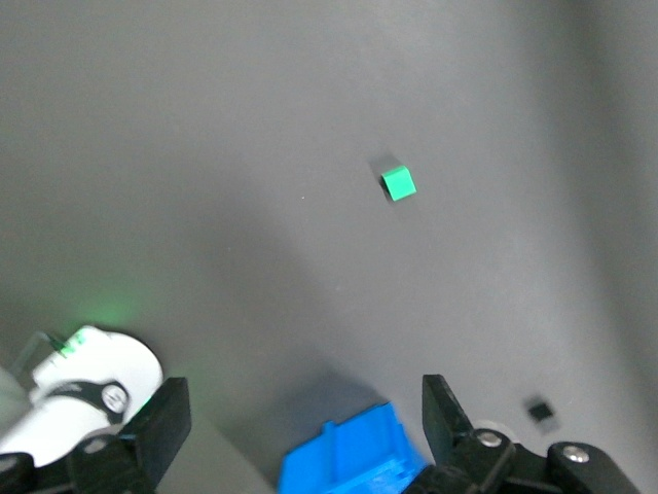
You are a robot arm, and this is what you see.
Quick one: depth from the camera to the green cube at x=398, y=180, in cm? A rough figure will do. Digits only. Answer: 56
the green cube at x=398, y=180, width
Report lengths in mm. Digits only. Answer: 37
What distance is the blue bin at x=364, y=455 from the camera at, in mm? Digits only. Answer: 638
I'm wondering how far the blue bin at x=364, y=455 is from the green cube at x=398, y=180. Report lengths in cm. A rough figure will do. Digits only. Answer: 44
